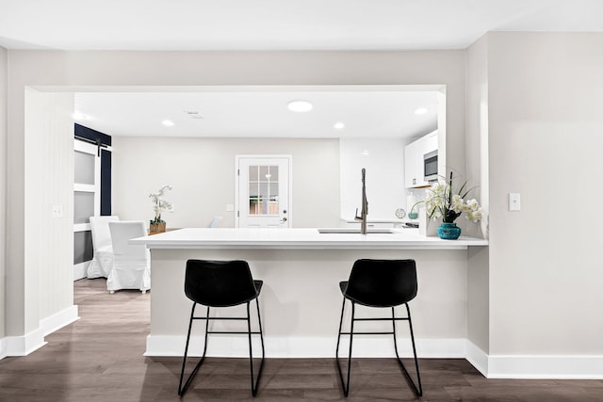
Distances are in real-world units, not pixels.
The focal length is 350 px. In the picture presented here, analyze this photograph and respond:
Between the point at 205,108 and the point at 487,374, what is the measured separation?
12.7 feet

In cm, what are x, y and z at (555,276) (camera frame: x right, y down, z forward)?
(167, 49, 232)

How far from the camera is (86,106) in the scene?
4250 millimetres

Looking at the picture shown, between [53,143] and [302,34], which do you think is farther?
[53,143]

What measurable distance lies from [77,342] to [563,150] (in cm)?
387

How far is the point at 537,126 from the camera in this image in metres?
2.32

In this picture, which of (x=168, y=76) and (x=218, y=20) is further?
(x=168, y=76)

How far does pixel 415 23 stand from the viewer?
2.22m

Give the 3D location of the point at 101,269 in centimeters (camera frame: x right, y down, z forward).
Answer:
(-289, 99, 509)

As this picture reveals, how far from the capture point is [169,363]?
2480 millimetres

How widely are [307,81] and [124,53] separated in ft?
4.49

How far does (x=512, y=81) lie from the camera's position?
2334mm

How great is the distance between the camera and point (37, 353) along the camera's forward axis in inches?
105

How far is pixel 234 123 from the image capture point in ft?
16.6

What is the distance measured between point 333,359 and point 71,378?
1740mm

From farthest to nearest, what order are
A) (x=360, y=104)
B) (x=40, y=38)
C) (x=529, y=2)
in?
(x=360, y=104)
(x=40, y=38)
(x=529, y=2)

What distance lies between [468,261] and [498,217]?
1.39 feet

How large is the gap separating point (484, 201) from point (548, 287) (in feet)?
2.28

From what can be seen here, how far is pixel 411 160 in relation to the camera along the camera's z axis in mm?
5699

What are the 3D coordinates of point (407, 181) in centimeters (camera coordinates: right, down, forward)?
(177, -33, 591)

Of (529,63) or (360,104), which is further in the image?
(360,104)

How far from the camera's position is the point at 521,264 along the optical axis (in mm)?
2330

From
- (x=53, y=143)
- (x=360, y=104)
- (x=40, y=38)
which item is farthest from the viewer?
(x=360, y=104)
